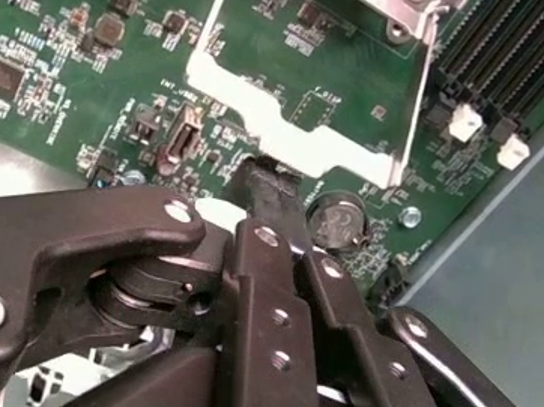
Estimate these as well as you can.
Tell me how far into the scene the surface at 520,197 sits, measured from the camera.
approx. 0.209 m
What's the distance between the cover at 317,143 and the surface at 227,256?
approx. 0.043 m
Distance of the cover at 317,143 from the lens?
approx. 0.145 m
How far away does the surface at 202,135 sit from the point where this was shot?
approx. 0.200 m
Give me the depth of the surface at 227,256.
approx. 0.115 m
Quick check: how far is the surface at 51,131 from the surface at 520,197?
approx. 0.159 m
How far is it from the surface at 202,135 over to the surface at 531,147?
approx. 0.112 m
